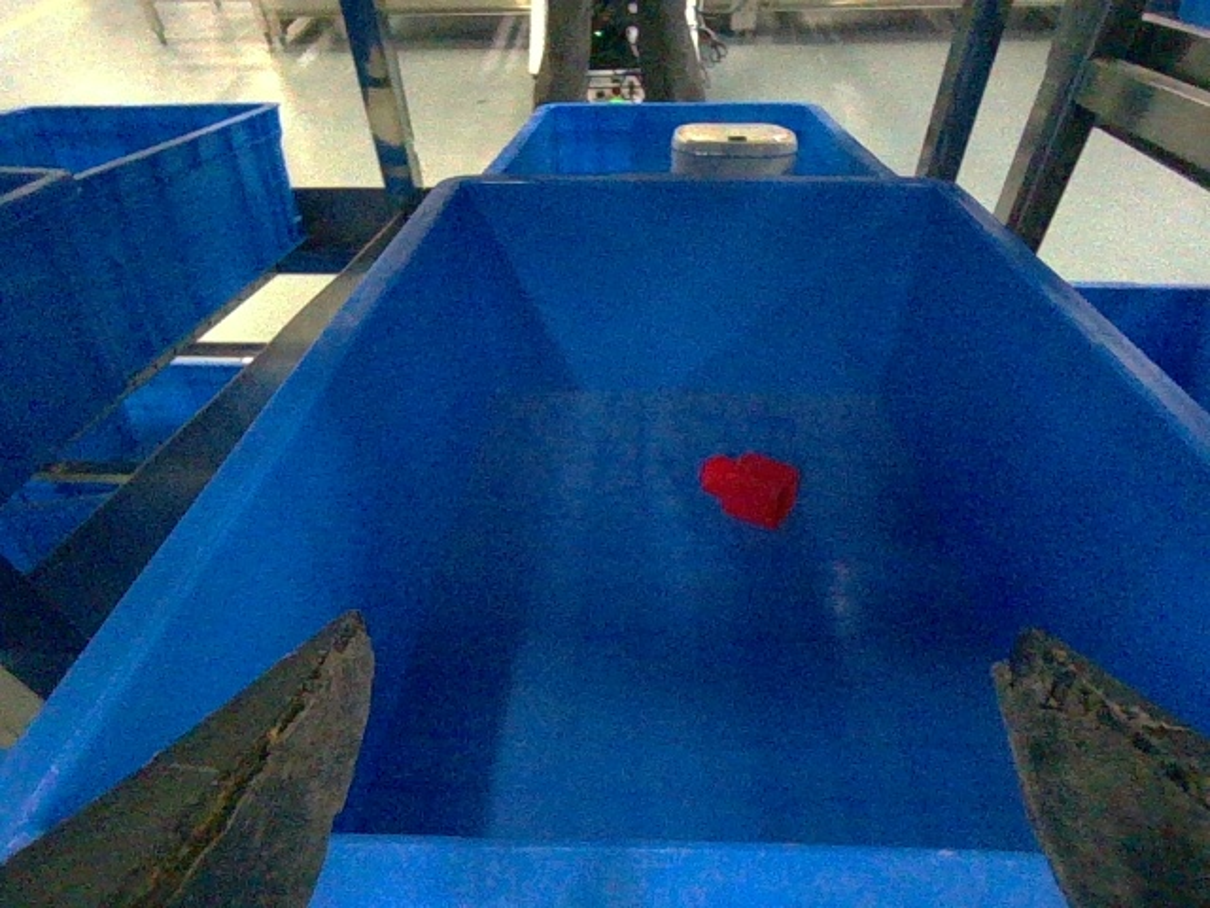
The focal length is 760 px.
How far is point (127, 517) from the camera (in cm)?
44.5
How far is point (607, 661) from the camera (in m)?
0.406
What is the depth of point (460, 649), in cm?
41.3
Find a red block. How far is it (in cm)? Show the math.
Pixel: (751, 487)
Opposite edges: (699, 467), (795, 504)
Apparent span = √((795 - 699)² + (504 - 467)²) = 103 px
True span ≈ 6.5 cm
Depth = focal length × true span / apparent span = 760 × 6.5 / 103 = 48.0 cm
